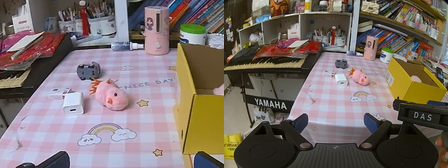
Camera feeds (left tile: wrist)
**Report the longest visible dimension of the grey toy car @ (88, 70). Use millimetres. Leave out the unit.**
67

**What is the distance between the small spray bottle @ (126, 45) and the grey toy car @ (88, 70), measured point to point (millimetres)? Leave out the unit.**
230

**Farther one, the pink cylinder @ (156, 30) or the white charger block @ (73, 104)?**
pink cylinder

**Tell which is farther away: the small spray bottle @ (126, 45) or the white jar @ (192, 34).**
small spray bottle

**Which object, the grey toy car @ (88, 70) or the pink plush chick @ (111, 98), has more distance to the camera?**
grey toy car

